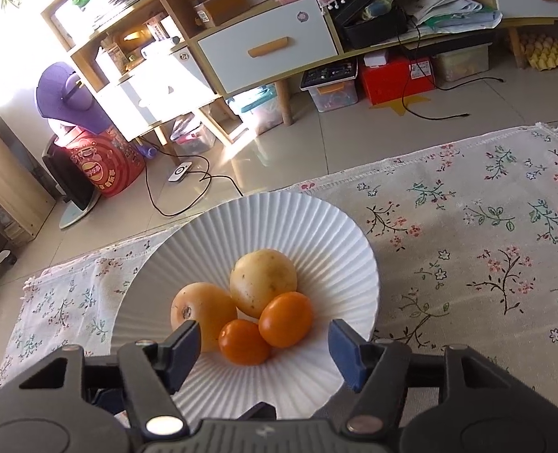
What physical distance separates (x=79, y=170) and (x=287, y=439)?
4.869 feet

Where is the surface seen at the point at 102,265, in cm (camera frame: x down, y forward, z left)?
(4.7, 37.9, 21.9)

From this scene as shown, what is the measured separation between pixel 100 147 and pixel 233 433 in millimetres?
1361

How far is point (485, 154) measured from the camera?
27.8 centimetres

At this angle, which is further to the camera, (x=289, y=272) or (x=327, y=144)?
(x=327, y=144)

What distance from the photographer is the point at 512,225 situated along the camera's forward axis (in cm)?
22.0

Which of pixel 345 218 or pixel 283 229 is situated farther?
pixel 283 229

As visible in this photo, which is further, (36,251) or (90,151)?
(36,251)

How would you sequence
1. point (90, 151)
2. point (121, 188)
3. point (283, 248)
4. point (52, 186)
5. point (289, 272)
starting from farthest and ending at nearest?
point (52, 186), point (121, 188), point (90, 151), point (283, 248), point (289, 272)

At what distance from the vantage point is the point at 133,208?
1.152 metres

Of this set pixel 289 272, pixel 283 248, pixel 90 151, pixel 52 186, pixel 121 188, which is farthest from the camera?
pixel 52 186

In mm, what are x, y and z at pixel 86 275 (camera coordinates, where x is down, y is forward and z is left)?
(62, 394, 254)

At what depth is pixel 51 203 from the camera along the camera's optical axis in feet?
5.327

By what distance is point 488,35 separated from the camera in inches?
30.76

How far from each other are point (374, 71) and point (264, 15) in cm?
36.1

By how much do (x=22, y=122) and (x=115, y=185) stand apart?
0.717m

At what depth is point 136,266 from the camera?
1.216ft

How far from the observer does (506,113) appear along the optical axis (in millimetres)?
757

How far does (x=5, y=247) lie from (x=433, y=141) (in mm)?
2127

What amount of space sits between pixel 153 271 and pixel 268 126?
3.057ft

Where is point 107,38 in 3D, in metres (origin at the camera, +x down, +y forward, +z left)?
(-0.642, 0.906, 0.560)

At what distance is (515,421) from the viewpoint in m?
0.044

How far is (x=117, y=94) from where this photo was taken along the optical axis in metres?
0.963
